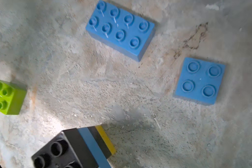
(1) Q: distance between the square blue brick at (200, 80) and the long blue brick at (121, 29)?
(A) 14cm (B) 5cm (C) 8cm (D) 3cm
Solution: C
(2) How long is it, the long blue brick at (121, 29)?
(A) 10cm (B) 6cm
Solution: B
(3) I'd like the distance from the camera to the square blue brick at (200, 80).
(A) 4cm (B) 7cm (C) 14cm (D) 10cm
Solution: C
(4) What distance is the long blue brick at (121, 29) from the camera at?
(A) 15cm (B) 45cm (C) 32cm (D) 22cm
Solution: A
